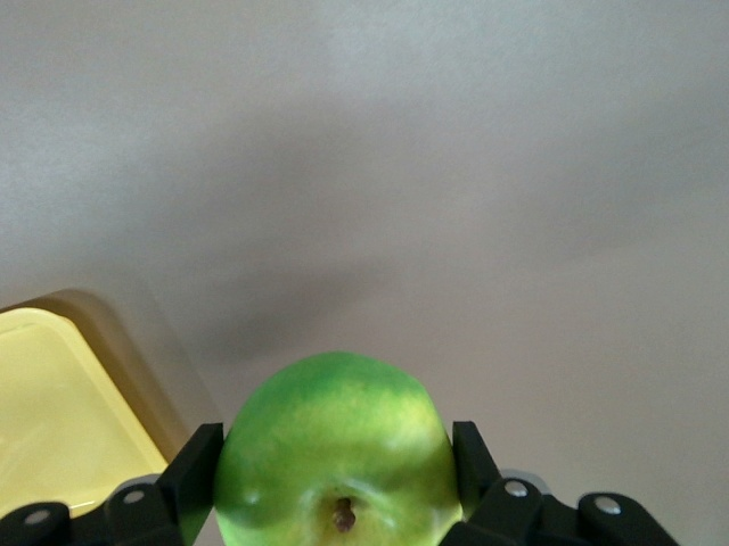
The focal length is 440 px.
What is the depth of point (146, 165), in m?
0.336
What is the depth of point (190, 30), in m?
0.300
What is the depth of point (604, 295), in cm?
38.7
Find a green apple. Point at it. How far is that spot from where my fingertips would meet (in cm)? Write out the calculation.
Where the fingertips would meet: at (338, 435), depth ≈ 16.4 cm
Green apple: at (337, 454), depth ≈ 12.7 cm
Ahead = object depth - fingertip depth = 12.7 - 16.4 = -3.7 cm
Right of the fingertips ≈ 0.2 cm
Down from the fingertips ≈ -0.8 cm
Distance = √(ahead² + right² + down²) = √((-3.7)² + 0.2² + (-0.8)²) = 3.8 cm
